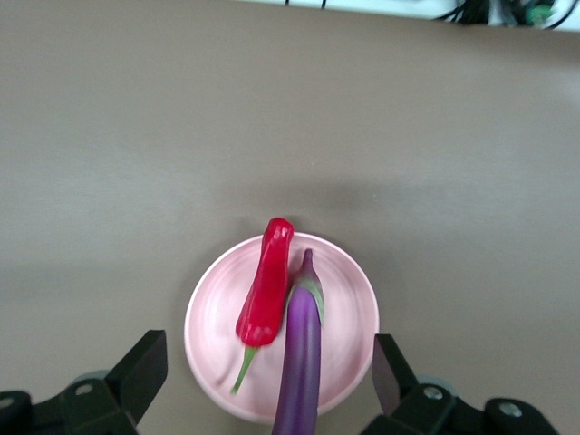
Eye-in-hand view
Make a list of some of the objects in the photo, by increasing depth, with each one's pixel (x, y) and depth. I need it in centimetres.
1. purple eggplant: [296, 412], 32.7 cm
2. red chili pepper: [258, 323], 34.1 cm
3. pink plate: [214, 352], 36.6 cm

